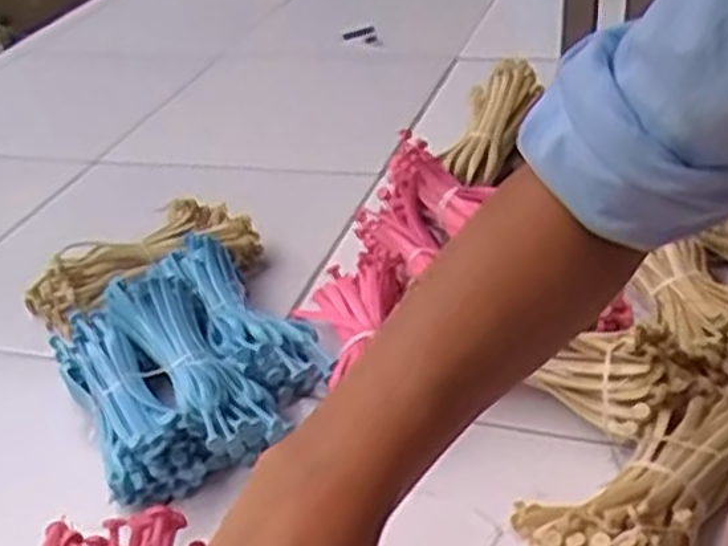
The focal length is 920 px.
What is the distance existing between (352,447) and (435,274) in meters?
0.087

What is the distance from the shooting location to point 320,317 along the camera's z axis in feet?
2.621

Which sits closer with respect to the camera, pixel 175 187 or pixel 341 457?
pixel 341 457

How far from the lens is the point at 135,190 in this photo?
3.910ft

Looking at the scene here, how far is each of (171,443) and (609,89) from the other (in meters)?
0.415

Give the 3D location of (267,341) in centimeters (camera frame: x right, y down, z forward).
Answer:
(-7.9, 5.6, 74.3)

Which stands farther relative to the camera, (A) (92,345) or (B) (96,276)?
(B) (96,276)

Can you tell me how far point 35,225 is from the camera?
105.7cm

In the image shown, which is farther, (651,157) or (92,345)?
(92,345)

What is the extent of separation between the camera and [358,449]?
296 millimetres

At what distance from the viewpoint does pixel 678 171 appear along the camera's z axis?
1.077 feet

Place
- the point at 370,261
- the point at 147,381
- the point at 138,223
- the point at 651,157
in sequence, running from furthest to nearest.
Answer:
the point at 138,223 → the point at 370,261 → the point at 147,381 → the point at 651,157

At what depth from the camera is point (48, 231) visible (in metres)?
1.087

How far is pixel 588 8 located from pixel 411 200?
0.285 metres

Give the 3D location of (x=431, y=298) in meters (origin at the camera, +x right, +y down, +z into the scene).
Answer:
(0.025, 0.010, 0.346)

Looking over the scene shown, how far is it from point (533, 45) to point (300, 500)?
1.313 metres

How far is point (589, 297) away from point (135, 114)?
1456mm

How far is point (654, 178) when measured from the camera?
0.329 m

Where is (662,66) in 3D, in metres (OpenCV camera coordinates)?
(0.098, -0.068, 0.306)

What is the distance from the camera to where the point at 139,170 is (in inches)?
46.65

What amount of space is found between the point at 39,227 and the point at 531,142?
32.88 inches

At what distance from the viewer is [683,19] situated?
0.974 ft

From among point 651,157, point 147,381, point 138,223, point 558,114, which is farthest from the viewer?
point 138,223
